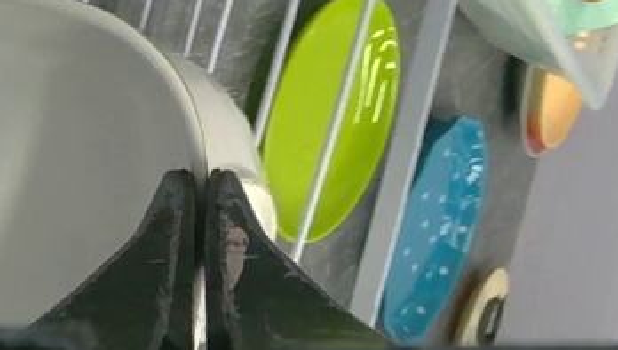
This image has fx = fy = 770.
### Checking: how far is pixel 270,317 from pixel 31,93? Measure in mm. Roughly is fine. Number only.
110

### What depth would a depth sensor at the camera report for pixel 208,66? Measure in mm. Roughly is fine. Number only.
359

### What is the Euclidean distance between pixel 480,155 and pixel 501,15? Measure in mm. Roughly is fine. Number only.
207

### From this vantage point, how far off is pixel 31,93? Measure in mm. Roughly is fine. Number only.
168

